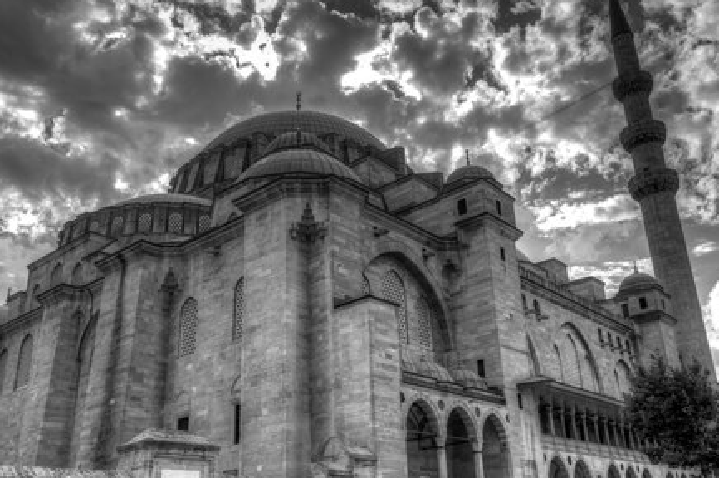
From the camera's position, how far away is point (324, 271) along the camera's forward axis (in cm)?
2099

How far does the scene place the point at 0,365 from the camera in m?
34.9

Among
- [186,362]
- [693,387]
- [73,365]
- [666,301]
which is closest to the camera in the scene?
[693,387]

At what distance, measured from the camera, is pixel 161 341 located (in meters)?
25.6

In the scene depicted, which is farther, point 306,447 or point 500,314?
point 500,314

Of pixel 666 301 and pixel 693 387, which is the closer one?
pixel 693 387

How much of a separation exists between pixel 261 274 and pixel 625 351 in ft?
87.0

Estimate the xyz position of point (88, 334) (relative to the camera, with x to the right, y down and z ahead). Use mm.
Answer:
(-12174, 4312, 29612)

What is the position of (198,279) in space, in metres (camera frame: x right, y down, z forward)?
(-6.30, 1.61, 25.74)

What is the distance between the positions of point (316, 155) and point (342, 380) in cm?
917

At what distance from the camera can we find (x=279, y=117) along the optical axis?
43160mm

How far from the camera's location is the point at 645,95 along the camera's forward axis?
43.3m

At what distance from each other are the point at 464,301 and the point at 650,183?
859 inches

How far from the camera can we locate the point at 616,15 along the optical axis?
46.3 meters

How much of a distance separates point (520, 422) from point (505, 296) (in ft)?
16.5

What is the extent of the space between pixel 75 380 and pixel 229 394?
10681mm

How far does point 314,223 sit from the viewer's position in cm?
2175

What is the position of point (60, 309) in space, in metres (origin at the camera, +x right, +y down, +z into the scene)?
(-13.59, 3.22, 29.98)

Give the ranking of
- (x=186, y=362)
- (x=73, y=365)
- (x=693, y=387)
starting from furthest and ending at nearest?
(x=73, y=365) → (x=186, y=362) → (x=693, y=387)

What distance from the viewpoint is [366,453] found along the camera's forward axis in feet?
56.2

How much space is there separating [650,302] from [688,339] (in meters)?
3.43

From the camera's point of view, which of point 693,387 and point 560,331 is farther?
point 560,331

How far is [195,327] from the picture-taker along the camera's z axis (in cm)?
2519
